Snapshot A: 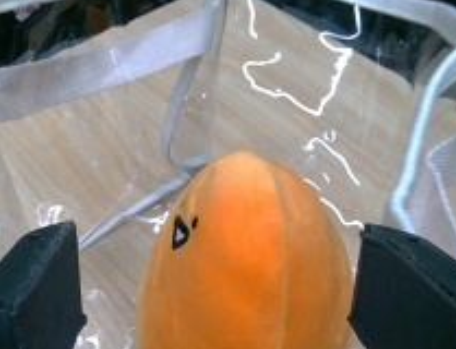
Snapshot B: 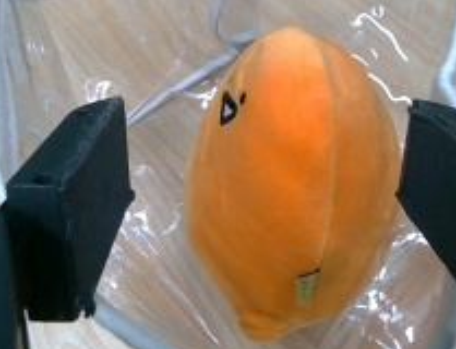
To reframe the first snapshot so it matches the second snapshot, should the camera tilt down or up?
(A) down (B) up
A
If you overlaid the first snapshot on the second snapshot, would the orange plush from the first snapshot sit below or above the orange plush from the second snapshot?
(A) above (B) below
B
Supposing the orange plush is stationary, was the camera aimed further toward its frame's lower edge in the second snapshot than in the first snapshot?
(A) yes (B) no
A
